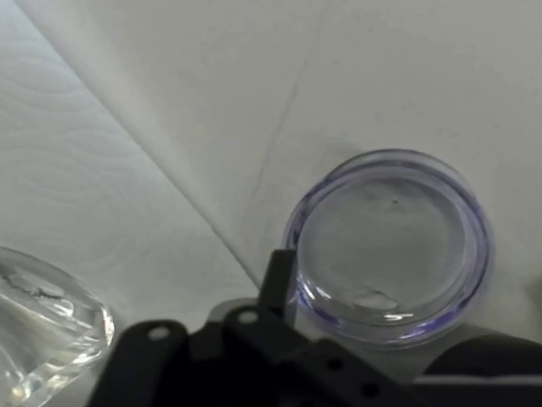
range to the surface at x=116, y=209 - 19.7 centimetres
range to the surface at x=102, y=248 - 20.6 centimetres
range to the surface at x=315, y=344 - 9.7 centimetres
